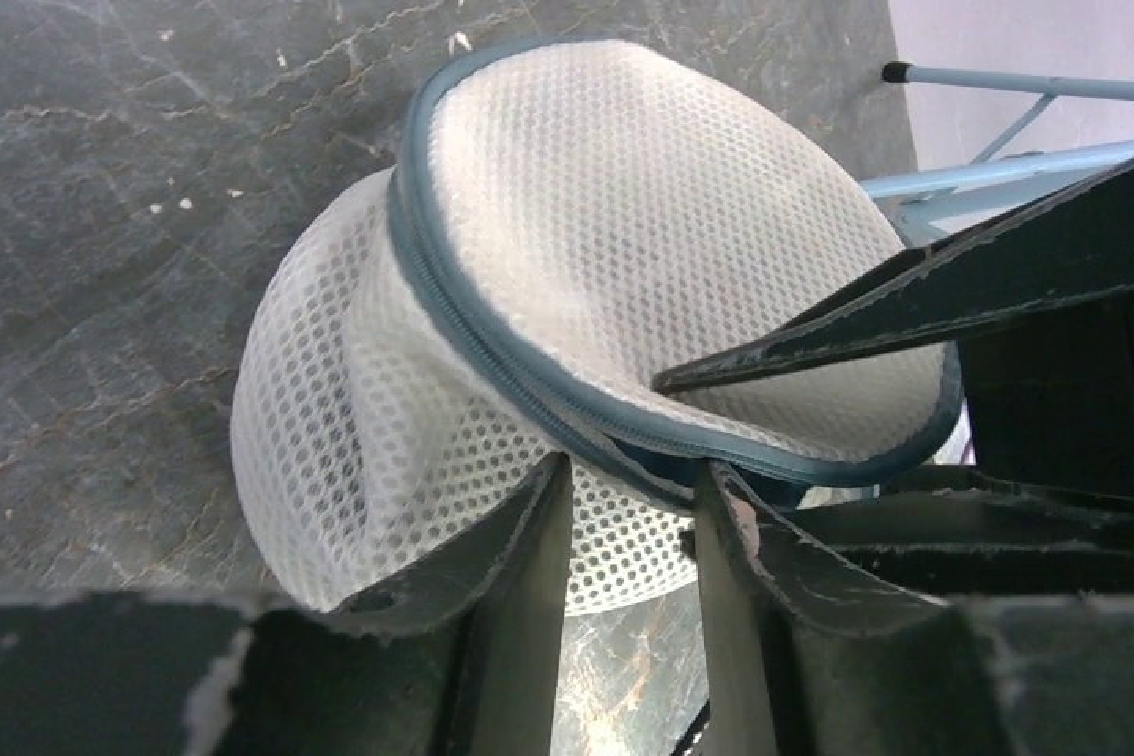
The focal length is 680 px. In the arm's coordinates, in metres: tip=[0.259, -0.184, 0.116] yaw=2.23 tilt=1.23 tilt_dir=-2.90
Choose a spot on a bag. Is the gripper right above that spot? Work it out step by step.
Bag: pixel (602, 227)
Where the gripper would land: (375, 474)
Offset right in the image ≈ 0.003 m
Offset up in the image ≈ 0.057 m
Image right, in the arm's axes = (cos(yaw), sin(yaw)) = (cos(2.23), sin(2.23)) = (-0.612, 0.790)
Image up, in the arm's axes = (-sin(yaw), cos(yaw)) = (-0.790, -0.612)
Move = offset right · image right + offset up · image up = 0.003 · (-0.612, 0.790) + 0.057 · (-0.790, -0.612) = (-0.047, -0.033) m
Target = tip + move = (0.259, -0.184) + (-0.047, -0.033) = (0.212, -0.217) m
Length of the move = √((-0.047)² + (-0.033)²) = 0.057 m
Lined up (within 0.02 m)? 0.057 ≥ 0.02, so no
